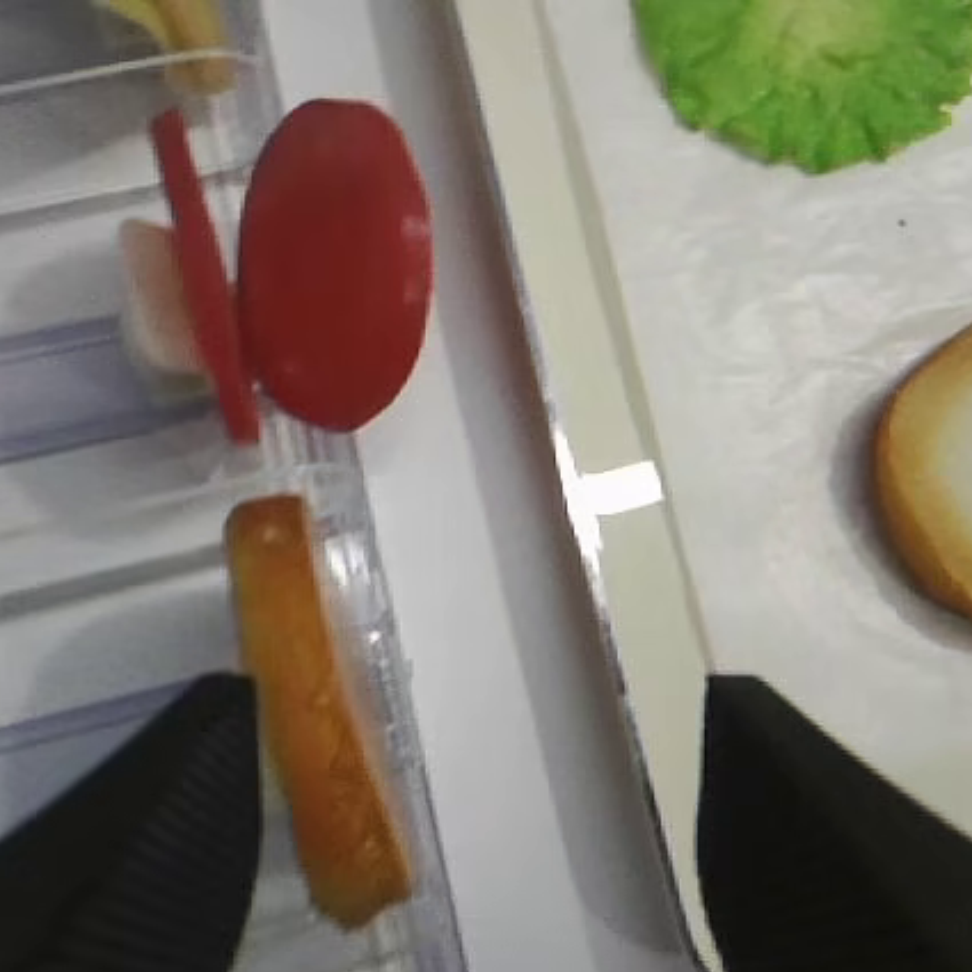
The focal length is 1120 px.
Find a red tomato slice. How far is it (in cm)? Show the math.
Location: (335, 268)
Edges: (335, 101), (335, 428)
Size in pixels = 428 - 101 = 327 px
Actual size ~ 8.2 cm
Depth = focal length * actual size / size in pixels = 1120 * 8.2 / 327 = 28.1 cm
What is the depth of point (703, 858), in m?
0.117
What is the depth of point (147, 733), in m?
0.101
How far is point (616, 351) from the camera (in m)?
0.336
